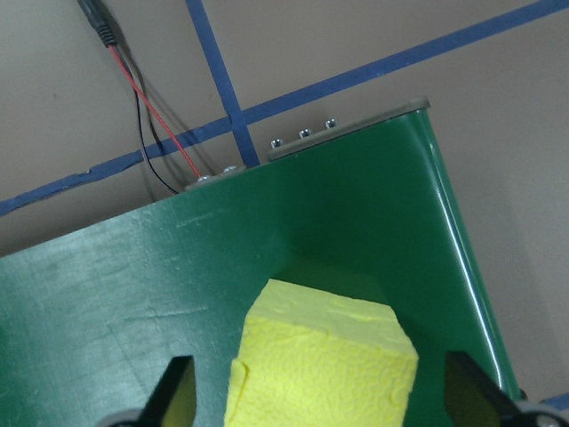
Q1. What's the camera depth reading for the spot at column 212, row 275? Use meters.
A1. ~0.200 metres

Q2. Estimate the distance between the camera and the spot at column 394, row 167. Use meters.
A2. ~0.192 metres

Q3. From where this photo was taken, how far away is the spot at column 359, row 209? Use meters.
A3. ~0.194 metres

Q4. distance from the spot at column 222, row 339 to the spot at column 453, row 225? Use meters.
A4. ~0.123 metres

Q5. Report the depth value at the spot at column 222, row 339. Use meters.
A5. ~0.201 metres

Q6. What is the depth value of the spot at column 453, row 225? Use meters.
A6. ~0.192 metres

